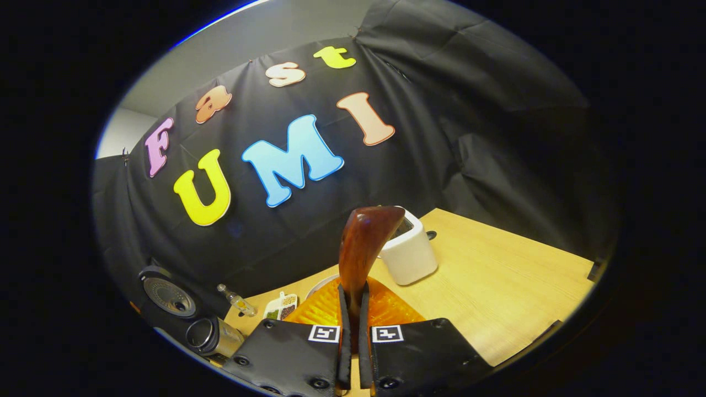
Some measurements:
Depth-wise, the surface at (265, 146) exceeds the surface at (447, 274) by 24.4 cm.
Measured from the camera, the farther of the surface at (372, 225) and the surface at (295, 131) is the surface at (295, 131).
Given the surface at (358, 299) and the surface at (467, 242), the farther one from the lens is the surface at (467, 242).
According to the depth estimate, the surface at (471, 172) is 66.1 cm from the camera.
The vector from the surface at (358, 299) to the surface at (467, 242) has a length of 47.4 cm.
